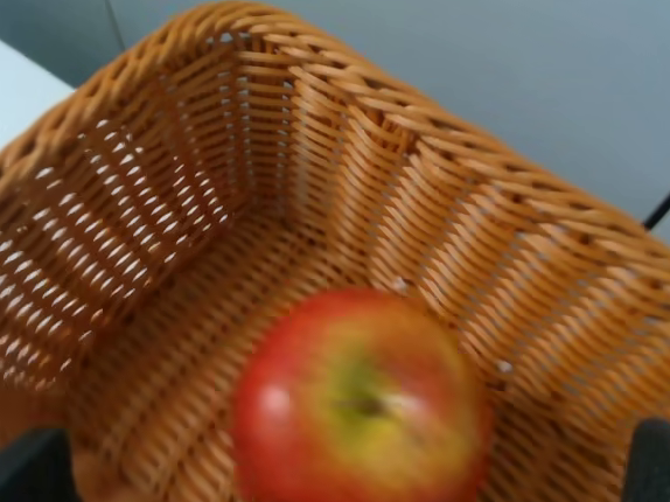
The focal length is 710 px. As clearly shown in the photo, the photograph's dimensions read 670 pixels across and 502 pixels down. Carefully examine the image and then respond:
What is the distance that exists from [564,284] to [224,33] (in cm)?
13.9

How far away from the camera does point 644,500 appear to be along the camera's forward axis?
9.3 cm

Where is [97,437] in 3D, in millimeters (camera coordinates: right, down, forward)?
(-89, 70, 267)

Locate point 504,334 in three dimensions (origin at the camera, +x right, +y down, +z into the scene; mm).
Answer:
(64, 32, 269)

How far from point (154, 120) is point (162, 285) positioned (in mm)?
79

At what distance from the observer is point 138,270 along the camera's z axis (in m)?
0.27

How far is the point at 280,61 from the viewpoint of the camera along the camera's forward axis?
242 millimetres

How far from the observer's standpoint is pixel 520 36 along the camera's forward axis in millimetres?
351

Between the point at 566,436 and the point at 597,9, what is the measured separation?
185mm

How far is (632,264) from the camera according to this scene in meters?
0.21

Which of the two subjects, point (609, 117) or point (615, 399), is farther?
point (609, 117)

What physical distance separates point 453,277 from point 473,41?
15.8 cm

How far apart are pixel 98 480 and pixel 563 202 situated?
17.9 centimetres

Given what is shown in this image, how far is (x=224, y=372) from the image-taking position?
281 millimetres

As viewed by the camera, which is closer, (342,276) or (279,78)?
(279,78)

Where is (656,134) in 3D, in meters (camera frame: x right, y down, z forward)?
(0.154, -0.056, 0.347)

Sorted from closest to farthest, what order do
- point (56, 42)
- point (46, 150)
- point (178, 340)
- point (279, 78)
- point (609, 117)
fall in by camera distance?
point (46, 150), point (279, 78), point (178, 340), point (609, 117), point (56, 42)

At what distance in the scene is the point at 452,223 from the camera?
0.24m

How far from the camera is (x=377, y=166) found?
0.25 metres

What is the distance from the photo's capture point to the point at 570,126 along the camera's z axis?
0.37 m

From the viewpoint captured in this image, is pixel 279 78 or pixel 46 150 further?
pixel 279 78

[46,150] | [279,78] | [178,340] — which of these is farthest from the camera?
[178,340]

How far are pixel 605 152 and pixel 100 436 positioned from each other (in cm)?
27.7
